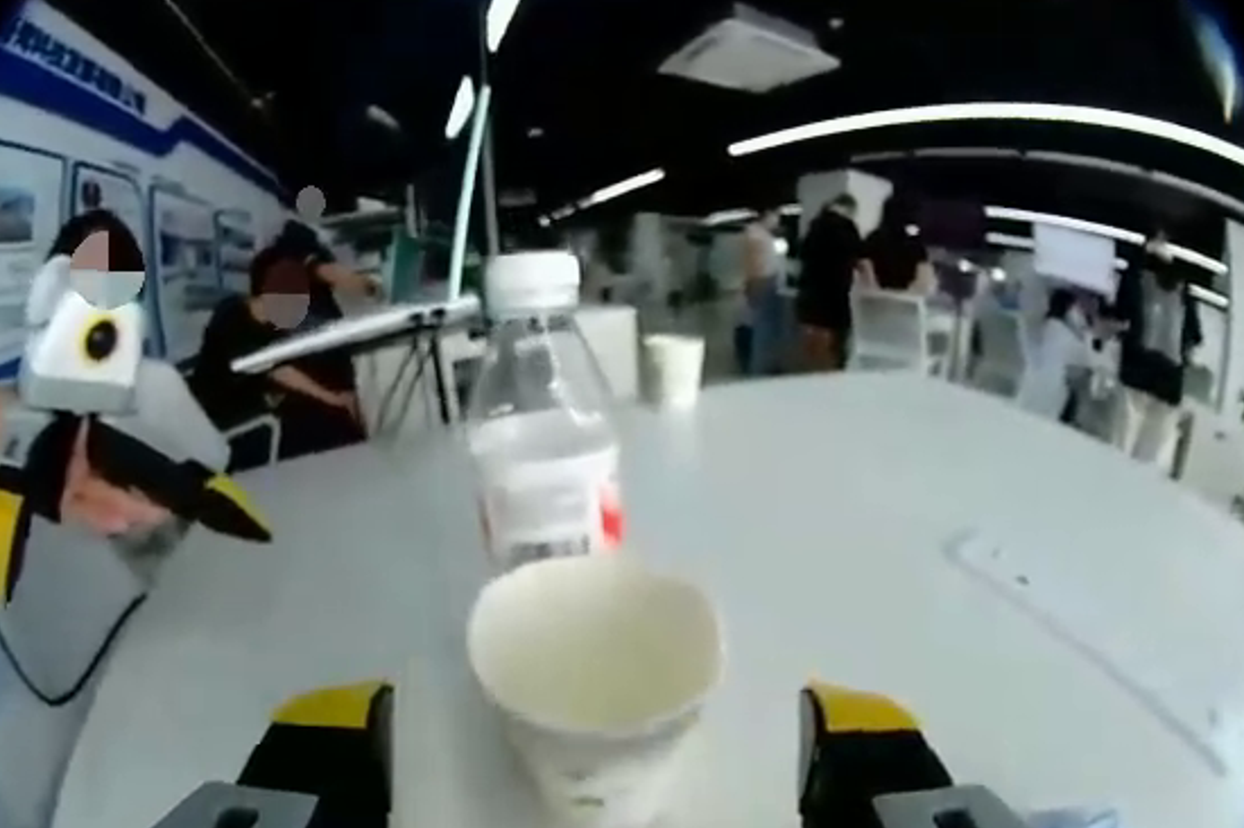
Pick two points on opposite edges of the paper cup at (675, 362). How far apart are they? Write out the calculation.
Physical size: about 8.6 cm
Opposite edges: (675, 335), (675, 406)
Size in the image = 406 - 335 = 71 px
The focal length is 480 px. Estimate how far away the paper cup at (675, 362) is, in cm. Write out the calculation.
Depth = focal length * physical size / size in the image = 480 * 8.6 / 71 = 58.1 cm
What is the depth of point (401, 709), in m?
0.19
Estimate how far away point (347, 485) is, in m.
0.42
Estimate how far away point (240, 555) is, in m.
0.31
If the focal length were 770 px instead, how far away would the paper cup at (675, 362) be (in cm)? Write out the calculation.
Depth = focal length * physical size / size in the image = 770 * 8.6 / 71 = 93.3 cm
